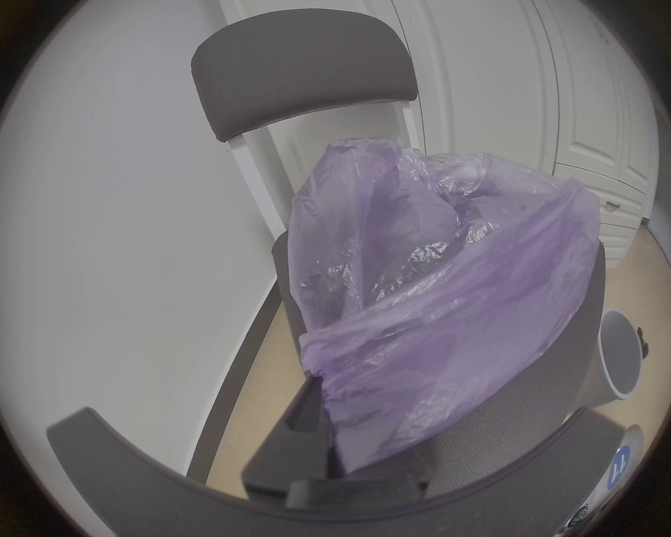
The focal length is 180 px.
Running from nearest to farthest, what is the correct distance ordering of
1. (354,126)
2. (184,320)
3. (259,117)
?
(259,117) < (354,126) < (184,320)

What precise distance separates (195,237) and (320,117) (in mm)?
477

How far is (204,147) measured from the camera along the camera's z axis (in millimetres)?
419

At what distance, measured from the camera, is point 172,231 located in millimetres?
379

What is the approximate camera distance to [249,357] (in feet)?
1.999

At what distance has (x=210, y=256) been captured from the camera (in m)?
0.497

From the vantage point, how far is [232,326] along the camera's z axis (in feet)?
1.849

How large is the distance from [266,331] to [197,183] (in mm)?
600

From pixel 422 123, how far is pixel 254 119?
372mm

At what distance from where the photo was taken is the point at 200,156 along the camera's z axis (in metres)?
0.417

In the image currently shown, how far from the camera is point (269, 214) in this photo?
0.290 metres

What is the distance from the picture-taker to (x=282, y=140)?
435 mm

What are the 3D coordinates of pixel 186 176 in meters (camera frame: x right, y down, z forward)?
(-0.428, -0.268, 0.394)

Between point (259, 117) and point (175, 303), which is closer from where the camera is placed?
point (259, 117)

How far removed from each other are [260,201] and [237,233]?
0.384 m

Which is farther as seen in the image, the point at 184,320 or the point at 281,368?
the point at 281,368

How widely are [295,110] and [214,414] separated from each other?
80.6cm

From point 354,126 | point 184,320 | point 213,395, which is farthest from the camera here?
point 213,395

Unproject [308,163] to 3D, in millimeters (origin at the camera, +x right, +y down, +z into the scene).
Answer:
(-78, -303, 473)

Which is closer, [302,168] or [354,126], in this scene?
[354,126]

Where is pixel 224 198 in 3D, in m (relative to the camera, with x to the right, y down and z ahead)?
(-0.373, -0.239, 0.531)

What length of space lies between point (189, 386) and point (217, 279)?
0.346 m

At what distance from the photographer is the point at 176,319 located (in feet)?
1.267
